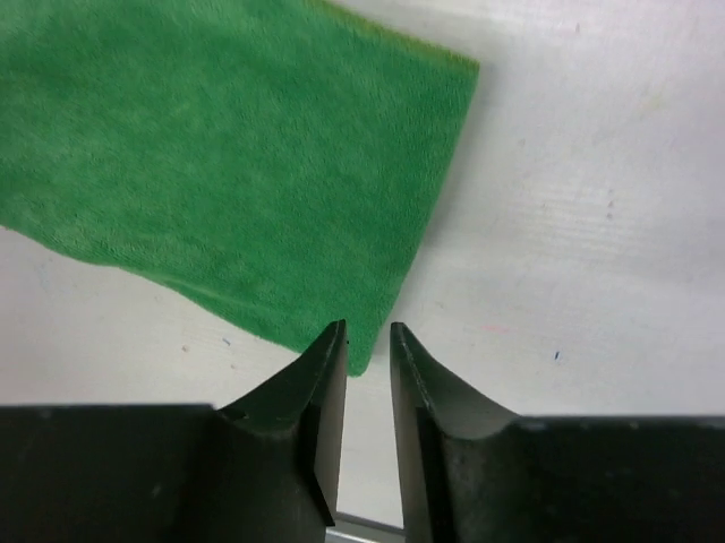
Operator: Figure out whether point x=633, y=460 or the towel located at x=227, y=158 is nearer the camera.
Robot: Point x=633, y=460
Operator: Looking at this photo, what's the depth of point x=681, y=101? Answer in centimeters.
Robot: 16.1 cm
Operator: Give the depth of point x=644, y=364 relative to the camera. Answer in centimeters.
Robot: 21.1 cm
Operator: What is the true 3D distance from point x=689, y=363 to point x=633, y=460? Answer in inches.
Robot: 8.6 in
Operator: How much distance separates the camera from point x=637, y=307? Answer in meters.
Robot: 0.199 m
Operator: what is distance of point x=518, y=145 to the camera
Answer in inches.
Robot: 7.1 in
